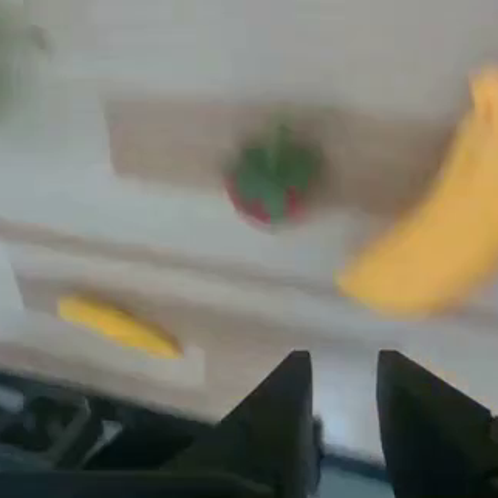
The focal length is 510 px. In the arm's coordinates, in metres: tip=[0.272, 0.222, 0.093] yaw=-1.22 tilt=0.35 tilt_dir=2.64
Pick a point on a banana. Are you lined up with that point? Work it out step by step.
Banana: pixel (450, 201)
Where the gripper would land: (399, 181)
Gap right in the picture: about 0.019 m
Gap up in the picture: about 0.006 m, after correcting for the viewing angle (in raw pixels, the point is below the landing spot)
Picture right, in the arm's axes = (cos(yaw), sin(yaw)) = (cos(-1.22), sin(-1.22)) = (0.344, -0.939)
Picture up, in the arm's axes = (-sin(yaw), cos(yaw)) = (0.939, 0.344)
Move = gap right * picture right + gap up * picture up = 0.019 * (0.344, -0.939) + 0.006 * (0.939, 0.344) = (0.012, -0.016) m
Target = tip + move = (0.272, 0.222) + (0.012, -0.016) = (0.284, 0.206) m
Distance to move = sqrt(0.012^2 + (-0.016)^2) = 0.02000 m
Lined up (within 0.02 m)? 0.02000 >= 0.02, so no
